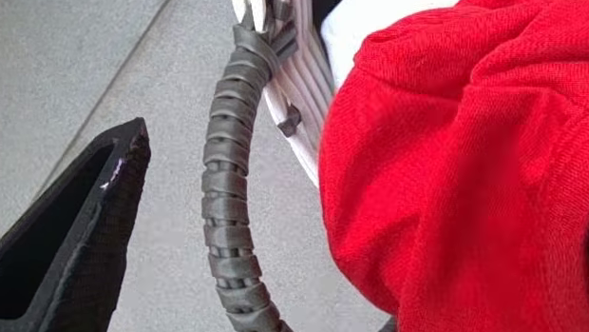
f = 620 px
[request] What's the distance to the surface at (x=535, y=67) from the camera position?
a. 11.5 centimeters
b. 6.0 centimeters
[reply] a
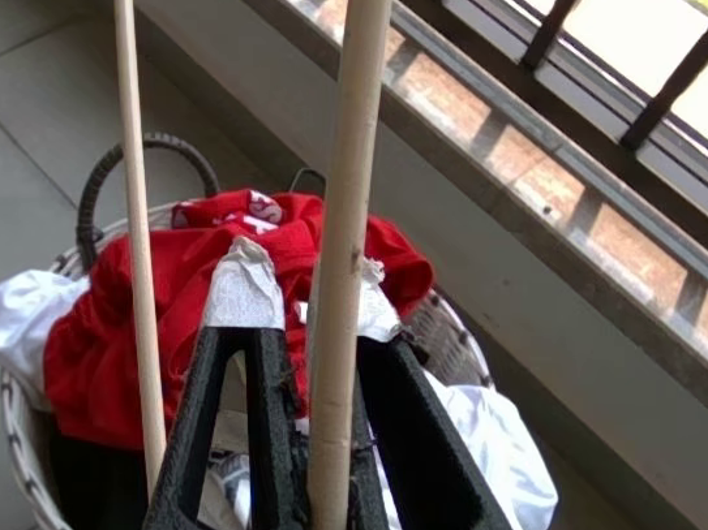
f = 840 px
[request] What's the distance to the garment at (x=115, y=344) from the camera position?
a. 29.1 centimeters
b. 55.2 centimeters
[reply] b
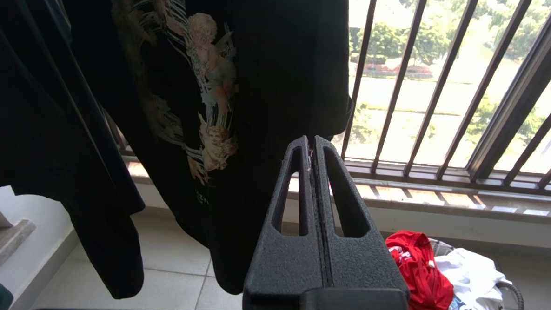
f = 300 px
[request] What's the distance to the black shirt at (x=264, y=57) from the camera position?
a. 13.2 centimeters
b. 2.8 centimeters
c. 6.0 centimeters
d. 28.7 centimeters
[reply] d
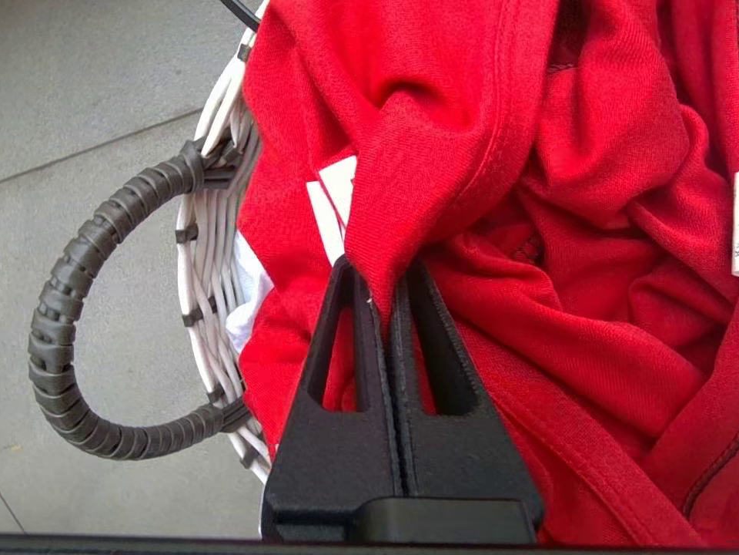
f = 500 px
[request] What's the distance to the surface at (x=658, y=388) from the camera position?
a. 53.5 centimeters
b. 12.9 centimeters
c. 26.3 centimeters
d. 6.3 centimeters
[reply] b
